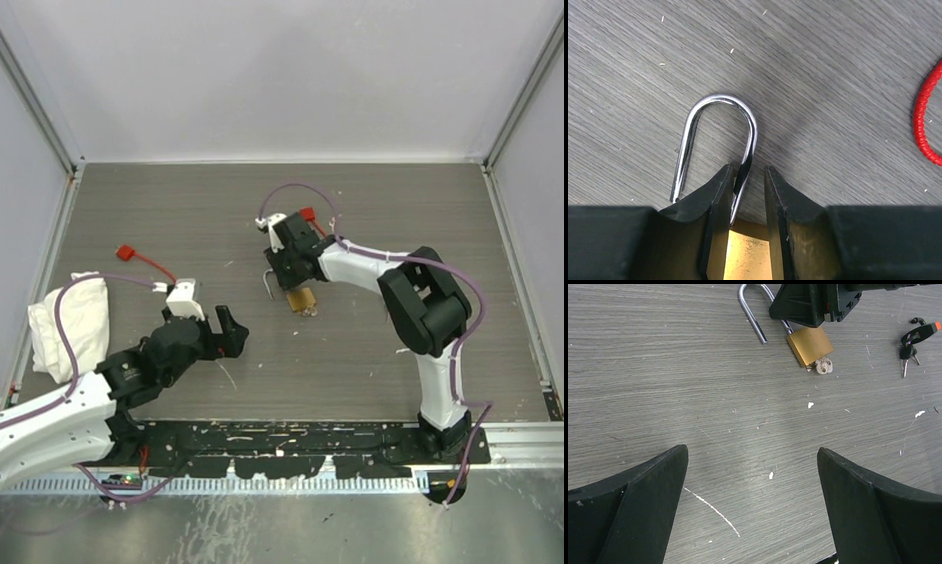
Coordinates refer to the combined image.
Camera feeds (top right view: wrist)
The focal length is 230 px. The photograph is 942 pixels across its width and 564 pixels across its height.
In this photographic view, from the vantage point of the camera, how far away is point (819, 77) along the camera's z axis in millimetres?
134

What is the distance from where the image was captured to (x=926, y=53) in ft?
0.419

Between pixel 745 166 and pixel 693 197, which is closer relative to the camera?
pixel 693 197

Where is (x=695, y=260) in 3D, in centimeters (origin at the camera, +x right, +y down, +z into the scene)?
(-1.5, 3.3, 6.3)

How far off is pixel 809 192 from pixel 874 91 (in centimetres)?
7.4

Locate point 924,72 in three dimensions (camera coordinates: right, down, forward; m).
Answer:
(0.099, -0.040, 0.130)

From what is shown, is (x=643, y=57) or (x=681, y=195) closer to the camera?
(x=643, y=57)

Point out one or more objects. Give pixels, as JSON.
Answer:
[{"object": "red cord", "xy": [921, 122]}]

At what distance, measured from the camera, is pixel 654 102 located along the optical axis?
0.142 m

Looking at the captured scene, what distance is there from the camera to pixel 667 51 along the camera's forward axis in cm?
13.4

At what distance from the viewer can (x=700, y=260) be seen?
0.067m

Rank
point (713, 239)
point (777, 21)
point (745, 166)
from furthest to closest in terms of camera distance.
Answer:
point (745, 166) → point (777, 21) → point (713, 239)

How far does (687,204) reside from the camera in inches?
3.23

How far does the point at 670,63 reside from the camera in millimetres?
136

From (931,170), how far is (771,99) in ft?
0.368

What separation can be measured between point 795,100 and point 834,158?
0.046m

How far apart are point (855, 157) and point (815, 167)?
26 mm

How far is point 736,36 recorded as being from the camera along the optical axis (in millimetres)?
130
